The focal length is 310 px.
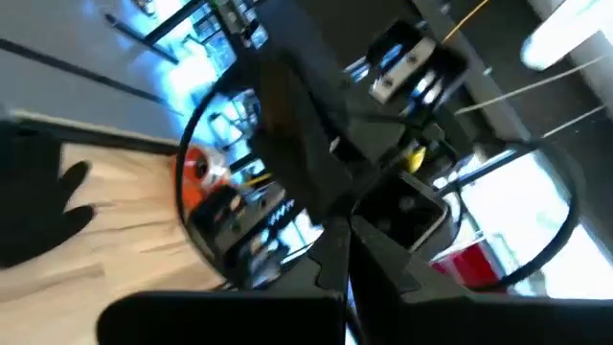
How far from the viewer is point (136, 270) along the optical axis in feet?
1.48

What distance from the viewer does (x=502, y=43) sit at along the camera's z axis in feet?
10.10

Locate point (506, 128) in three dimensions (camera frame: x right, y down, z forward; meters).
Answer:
(1.976, -0.467, 3.085)

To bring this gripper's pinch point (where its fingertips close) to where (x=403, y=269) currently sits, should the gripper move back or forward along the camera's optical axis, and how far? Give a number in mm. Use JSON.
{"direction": "back", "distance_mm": 44}

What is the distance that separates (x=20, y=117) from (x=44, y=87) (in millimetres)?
1602

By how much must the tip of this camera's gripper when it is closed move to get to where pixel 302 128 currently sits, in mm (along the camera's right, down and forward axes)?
(-13, -40, 28)

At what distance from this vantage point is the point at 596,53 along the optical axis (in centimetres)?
249.1

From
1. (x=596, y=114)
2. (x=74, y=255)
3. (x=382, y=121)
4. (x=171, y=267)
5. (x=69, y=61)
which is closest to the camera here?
(x=382, y=121)

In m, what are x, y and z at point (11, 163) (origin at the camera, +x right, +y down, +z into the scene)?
(-0.334, -0.013, 0.343)

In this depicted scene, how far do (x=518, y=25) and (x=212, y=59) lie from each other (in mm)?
3434

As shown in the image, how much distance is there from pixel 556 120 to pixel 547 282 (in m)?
1.57

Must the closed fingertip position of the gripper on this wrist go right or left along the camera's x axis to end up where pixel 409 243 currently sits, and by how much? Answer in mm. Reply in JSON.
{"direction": "right", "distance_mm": 47}

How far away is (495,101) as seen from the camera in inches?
121.14

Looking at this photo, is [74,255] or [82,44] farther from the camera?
[82,44]

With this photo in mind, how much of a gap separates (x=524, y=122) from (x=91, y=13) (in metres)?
3.88

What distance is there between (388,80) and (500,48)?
365.8 cm

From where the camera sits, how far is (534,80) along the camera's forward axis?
2981 mm

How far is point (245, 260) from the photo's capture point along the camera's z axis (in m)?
0.18

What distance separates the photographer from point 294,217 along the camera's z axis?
0.611 ft

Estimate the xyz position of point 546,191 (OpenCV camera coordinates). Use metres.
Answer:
(2.385, 0.159, 3.084)

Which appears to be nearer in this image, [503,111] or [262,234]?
[262,234]

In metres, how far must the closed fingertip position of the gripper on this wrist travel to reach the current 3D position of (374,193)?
0.09

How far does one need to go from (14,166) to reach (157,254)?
0.744 feet

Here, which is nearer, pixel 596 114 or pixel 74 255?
pixel 74 255

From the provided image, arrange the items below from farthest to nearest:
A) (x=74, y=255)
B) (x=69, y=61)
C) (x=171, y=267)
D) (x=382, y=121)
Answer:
(x=69, y=61), (x=171, y=267), (x=74, y=255), (x=382, y=121)

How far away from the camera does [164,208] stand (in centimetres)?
57.3

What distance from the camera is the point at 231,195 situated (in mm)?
193
